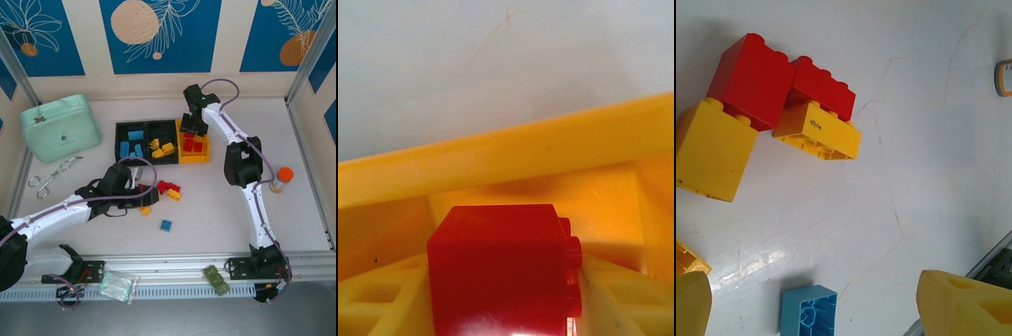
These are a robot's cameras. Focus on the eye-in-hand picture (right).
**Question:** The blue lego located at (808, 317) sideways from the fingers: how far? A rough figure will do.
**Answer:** left 2 mm

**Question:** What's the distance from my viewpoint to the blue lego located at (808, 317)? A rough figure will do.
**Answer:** 197 mm

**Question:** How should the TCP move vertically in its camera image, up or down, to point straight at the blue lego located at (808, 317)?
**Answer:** down

